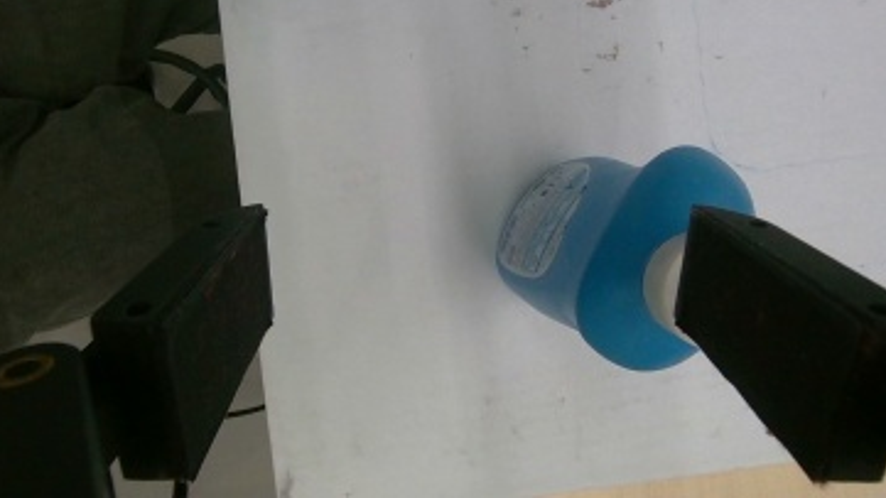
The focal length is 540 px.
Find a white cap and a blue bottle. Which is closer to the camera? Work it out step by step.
White cap: at (668, 258), depth ≈ 15.6 cm
Blue bottle: at (595, 224), depth ≈ 19.7 cm
Depths: 15.6 < 19.7
Closer to the camera: white cap
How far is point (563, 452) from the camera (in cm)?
34.5
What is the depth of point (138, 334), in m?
0.063
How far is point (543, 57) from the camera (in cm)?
34.0
